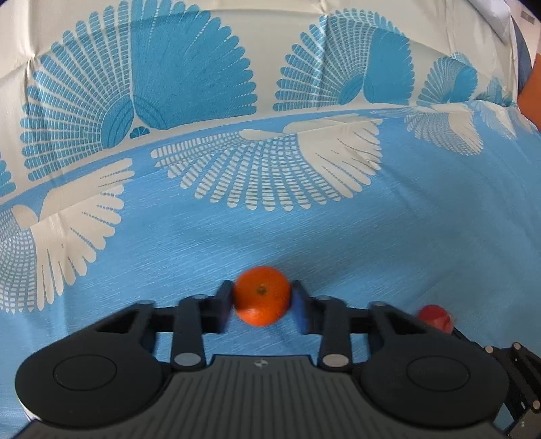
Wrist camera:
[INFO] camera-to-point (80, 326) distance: 143 mm
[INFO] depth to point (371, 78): 297 mm
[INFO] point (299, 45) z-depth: 236 mm
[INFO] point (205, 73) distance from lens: 221 mm
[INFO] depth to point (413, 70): 309 mm
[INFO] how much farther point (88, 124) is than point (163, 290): 28 mm
